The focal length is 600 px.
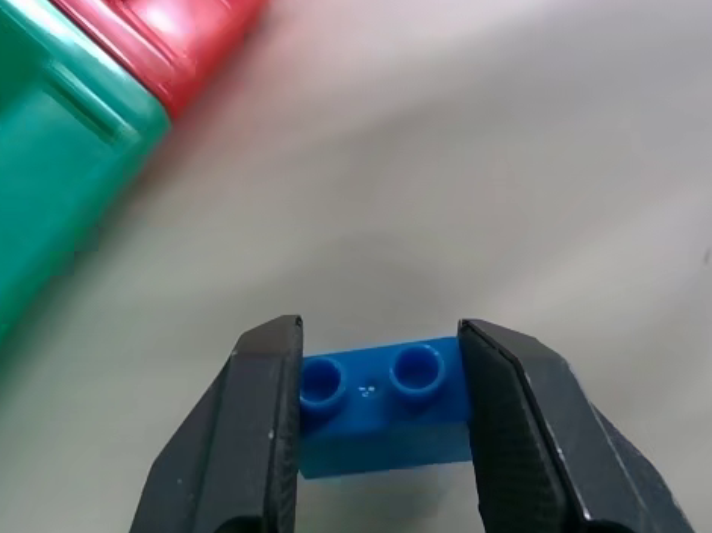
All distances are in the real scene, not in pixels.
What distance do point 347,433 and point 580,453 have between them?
36 millimetres

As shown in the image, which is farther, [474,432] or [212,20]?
[212,20]

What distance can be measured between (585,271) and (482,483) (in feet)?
0.237

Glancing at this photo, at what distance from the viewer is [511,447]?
70 mm

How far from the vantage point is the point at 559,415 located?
6.6 cm

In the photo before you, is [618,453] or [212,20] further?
[212,20]

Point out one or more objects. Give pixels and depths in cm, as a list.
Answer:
- blue brick [387, 405]: 8.8 cm

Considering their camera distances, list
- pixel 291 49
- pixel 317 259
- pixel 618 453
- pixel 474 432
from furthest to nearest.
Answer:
pixel 291 49 > pixel 317 259 > pixel 474 432 > pixel 618 453

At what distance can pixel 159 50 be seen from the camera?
0.158 metres

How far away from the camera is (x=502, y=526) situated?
0.237ft

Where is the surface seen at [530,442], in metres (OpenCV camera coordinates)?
(0.019, 0.019, 0.064)

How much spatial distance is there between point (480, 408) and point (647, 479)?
2.6cm

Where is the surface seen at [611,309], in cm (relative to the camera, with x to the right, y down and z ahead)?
(5.6, 1.0, 13.1)

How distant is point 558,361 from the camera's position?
75 millimetres

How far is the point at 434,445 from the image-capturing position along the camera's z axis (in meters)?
0.092

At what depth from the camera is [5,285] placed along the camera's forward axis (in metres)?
0.119

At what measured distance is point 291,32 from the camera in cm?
22.9

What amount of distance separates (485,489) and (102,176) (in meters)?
0.109
